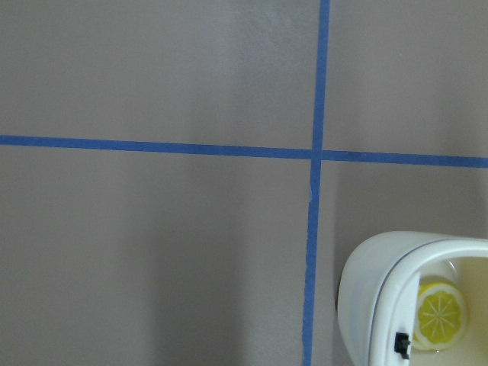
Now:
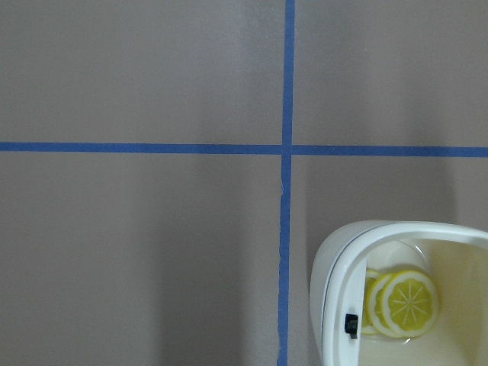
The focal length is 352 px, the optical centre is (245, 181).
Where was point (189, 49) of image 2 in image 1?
[218, 46]
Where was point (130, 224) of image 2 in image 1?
[151, 226]
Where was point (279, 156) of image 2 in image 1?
[308, 161]
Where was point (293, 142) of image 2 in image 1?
[323, 147]
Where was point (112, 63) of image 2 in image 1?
[137, 58]
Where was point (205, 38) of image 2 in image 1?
[235, 35]
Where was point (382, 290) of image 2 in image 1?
hidden
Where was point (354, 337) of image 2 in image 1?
[405, 357]
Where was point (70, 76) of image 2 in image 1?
[92, 70]
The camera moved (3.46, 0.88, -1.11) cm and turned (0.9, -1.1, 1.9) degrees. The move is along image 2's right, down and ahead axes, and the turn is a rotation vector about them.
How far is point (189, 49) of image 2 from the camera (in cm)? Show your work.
Match in image 1: (218, 46)
Lens distortion: small
With the camera's turn undone = (218, 46) rotated by (-0.9, 1.1, -1.9) degrees = (221, 53)
Parallax in x = 221 - 189 = 32 px
Pixels from centre = 221 - 245 = -24 px
Depth = (focal length × move right - pixels from centre × move ahead) / parallax = (352 × 3.46 - (-24) × (-1.11)) / 32 = (1217.92 - 26.64) / 32 = 1191.28 / 32 = 37.2 cm
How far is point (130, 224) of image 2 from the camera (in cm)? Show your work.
Match in image 1: (151, 226)
Lens distortion: small
With the camera's turn undone = (151, 226) rotated by (-0.9, 1.1, -1.9) degrees = (160, 234)
Parallax in x = 160 - 130 = 30 px
Pixels from centre = 160 - 245 = -85 px
Depth = (focal length × move right - pixels from centre × move ahead) / parallax = (352 × 3.46 - (-85) × (-1.11)) / 30 = (1217.92 - 94.35) / 30 = 1123.57 / 30 = 37.5 cm
